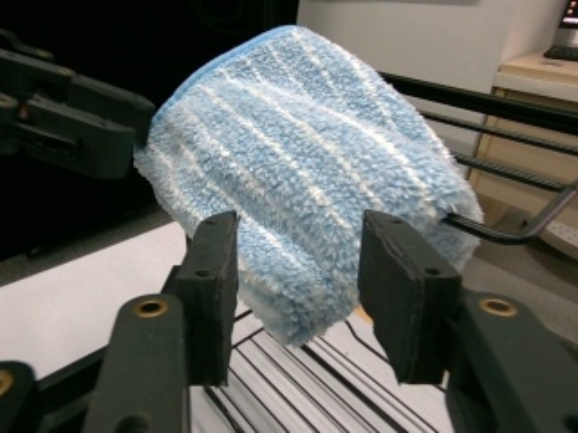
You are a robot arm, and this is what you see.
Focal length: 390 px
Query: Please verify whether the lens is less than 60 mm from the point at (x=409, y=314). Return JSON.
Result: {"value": false}
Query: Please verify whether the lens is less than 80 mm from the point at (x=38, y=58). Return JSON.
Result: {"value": false}
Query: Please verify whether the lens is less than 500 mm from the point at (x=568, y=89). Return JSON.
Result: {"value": false}
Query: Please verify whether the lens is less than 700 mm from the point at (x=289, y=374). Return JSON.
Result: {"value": true}
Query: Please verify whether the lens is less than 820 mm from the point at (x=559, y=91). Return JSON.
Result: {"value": false}
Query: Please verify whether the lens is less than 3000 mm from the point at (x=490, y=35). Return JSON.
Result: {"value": true}
